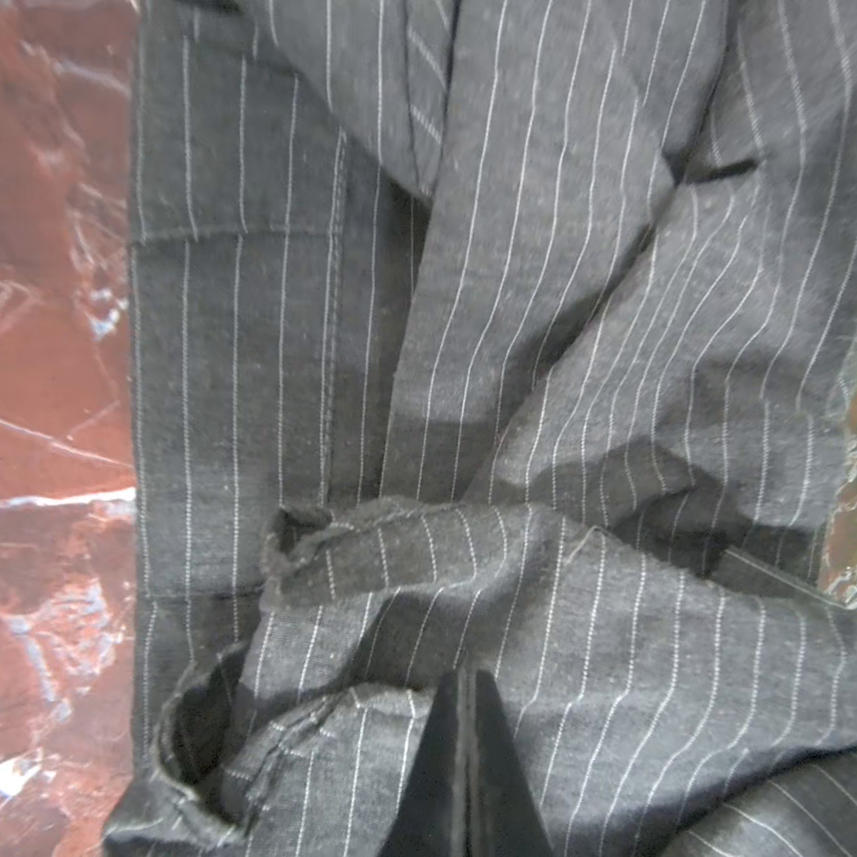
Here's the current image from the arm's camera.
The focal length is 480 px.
wrist frame vert delta from the gripper axis to the pinstripe shirt near (x=567, y=334)	up 4.4 centimeters
gripper advance to level with the pinstripe shirt near (x=567, y=334)	8.4 centimeters
sideways move to the pinstripe shirt near (x=567, y=334)	right 3.2 centimeters
